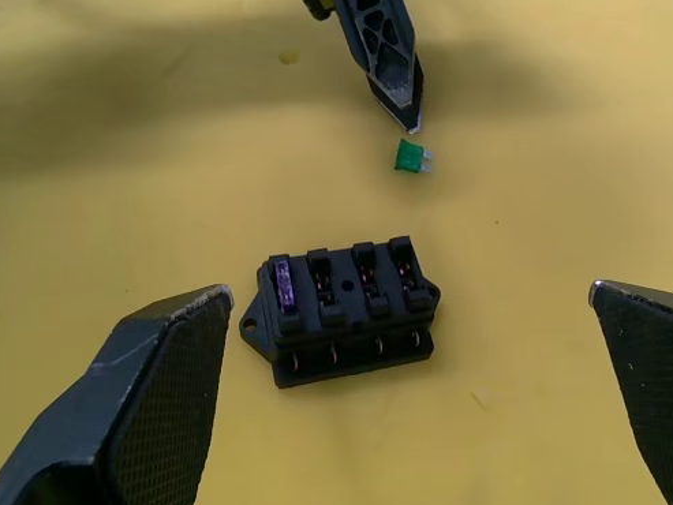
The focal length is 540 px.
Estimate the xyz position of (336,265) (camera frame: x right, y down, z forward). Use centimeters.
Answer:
(0.0, 0.5, 20.8)

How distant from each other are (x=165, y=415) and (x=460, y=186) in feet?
0.699

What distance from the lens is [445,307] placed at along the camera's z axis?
22.6cm

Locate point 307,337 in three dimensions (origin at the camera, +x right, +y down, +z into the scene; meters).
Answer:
(-0.010, 0.031, 0.195)

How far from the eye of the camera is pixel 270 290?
20.2 cm

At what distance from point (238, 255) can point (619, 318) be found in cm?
16.8

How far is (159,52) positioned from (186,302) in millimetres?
254

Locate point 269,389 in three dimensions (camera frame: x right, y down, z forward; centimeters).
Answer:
(-2.5, 5.1, 20.2)

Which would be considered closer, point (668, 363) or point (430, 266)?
point (668, 363)

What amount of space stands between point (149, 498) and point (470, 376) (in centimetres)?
16.3

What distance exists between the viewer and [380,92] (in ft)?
0.866

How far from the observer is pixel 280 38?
31.2 cm

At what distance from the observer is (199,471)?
0.285ft

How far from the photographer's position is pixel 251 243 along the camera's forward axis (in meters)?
0.237

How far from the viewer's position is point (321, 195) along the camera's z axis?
0.829ft

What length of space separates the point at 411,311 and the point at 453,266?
0.154 feet

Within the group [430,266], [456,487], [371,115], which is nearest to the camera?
[456,487]

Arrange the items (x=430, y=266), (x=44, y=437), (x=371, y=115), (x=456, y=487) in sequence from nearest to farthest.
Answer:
1. (x=44, y=437)
2. (x=456, y=487)
3. (x=430, y=266)
4. (x=371, y=115)

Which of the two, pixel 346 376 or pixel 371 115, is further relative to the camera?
pixel 371 115

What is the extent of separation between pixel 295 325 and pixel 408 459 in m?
0.063

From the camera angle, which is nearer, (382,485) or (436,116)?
(382,485)

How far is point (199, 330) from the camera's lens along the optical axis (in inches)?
3.42

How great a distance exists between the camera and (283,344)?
195mm
